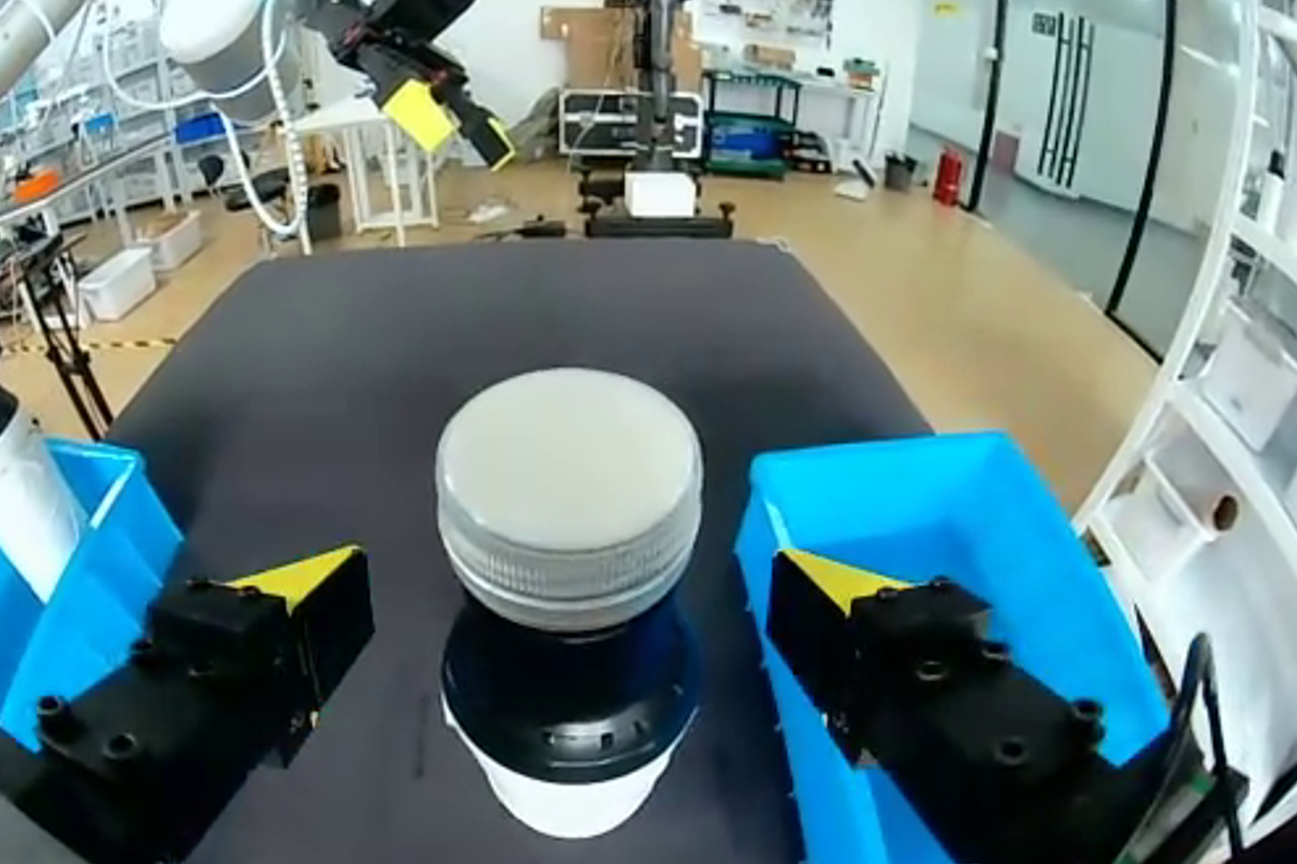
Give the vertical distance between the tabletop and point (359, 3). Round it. About 28 cm
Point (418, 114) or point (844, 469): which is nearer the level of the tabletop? Point (844, 469)
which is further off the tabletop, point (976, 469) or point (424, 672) Point (976, 469)
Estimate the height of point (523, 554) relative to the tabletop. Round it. About 19 cm
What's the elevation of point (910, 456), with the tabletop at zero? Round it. About 7 cm
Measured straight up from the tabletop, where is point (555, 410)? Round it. About 20 cm
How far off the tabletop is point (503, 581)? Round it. About 19 cm
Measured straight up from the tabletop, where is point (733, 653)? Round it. About 0 cm
